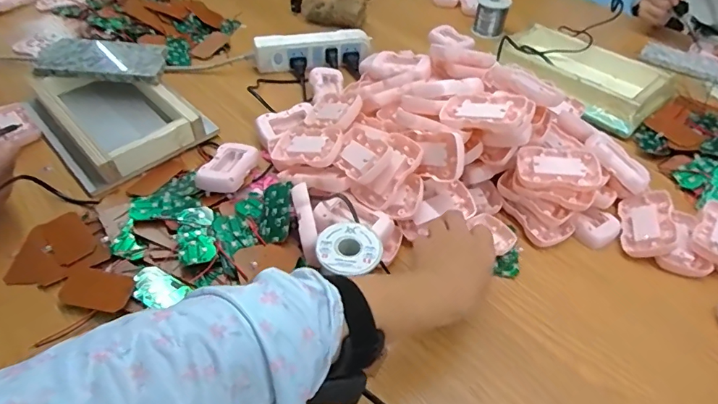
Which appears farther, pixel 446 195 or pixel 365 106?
pixel 365 106

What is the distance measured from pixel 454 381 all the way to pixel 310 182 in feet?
0.83

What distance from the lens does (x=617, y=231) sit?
0.52 metres

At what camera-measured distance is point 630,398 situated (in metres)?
0.39

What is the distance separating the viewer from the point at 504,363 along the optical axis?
407 mm

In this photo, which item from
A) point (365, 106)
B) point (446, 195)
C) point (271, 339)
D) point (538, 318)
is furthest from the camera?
point (365, 106)

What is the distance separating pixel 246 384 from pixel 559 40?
0.77 meters

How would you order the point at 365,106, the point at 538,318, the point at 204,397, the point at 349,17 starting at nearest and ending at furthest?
the point at 204,397 < the point at 538,318 < the point at 365,106 < the point at 349,17

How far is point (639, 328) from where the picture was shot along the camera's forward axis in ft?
1.49

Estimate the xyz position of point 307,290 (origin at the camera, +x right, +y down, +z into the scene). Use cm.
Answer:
(-3.2, 5.6, 28.3)

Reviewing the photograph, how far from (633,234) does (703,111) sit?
0.944 feet

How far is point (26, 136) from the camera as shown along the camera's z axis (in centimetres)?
58.8

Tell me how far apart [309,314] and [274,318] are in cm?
2.3

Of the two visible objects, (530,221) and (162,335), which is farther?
(530,221)

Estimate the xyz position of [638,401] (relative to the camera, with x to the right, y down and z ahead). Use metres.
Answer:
(0.245, 0.175, 0.391)

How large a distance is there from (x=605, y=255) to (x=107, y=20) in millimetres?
850

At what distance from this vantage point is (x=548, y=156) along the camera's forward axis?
1.701ft

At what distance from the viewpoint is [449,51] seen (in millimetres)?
599

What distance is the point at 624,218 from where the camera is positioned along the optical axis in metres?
0.54

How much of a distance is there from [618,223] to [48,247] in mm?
634

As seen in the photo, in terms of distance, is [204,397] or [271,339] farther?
[271,339]

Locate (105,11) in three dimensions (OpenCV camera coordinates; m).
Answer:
(-0.448, -0.335, 0.788)

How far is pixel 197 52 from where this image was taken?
2.589 feet
